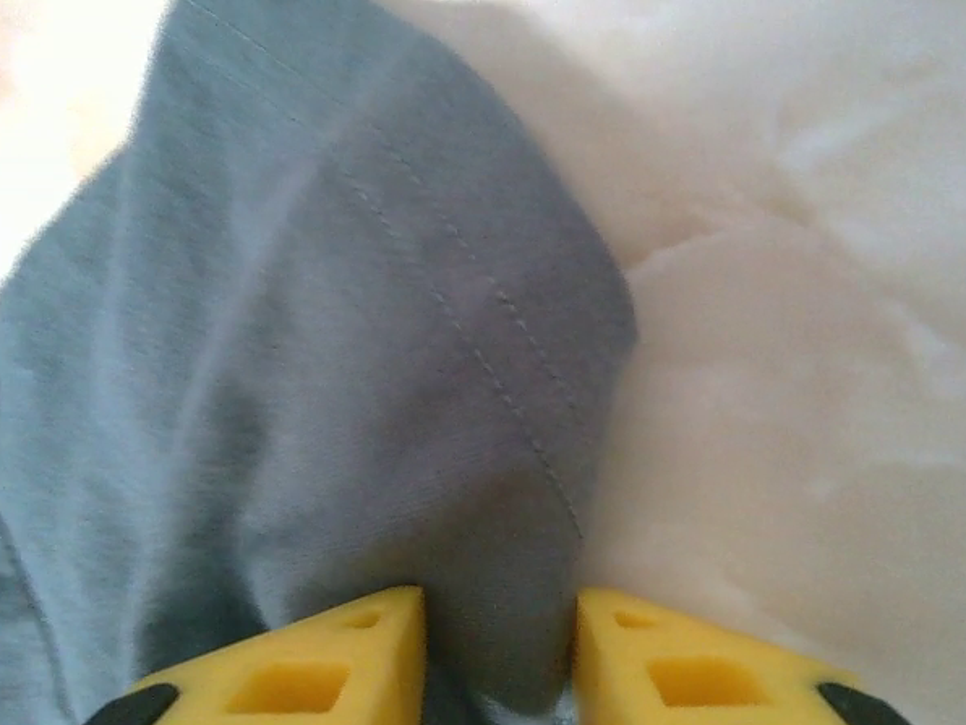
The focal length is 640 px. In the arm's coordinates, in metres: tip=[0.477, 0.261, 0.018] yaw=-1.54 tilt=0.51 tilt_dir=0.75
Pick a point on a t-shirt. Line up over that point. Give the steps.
T-shirt: pixel (302, 362)
Where the gripper would land: (498, 617)
Offset right in the picture ~ -0.028 m
Offset up in the picture ~ 0.038 m
Picture right, in the arm's axes = (cos(yaw), sin(yaw)) = (cos(-1.54), sin(-1.54)) = (0.031, -1.000)
Picture up, in the arm's axes = (-sin(yaw), cos(yaw)) = (1.000, 0.031)
Move = offset right * picture right + offset up * picture up = -0.028 * (0.031, -1.000) + 0.038 * (1.000, 0.031) = (0.037, 0.029) m
Target = tip + move = (0.477, 0.261) + (0.037, 0.029) = (0.514, 0.290) m
Length of the move = sqrt(0.037**2 + 0.029**2) = 0.047 m
Already lined up (within 0.02 m)? 0.047 >= 0.02, so no
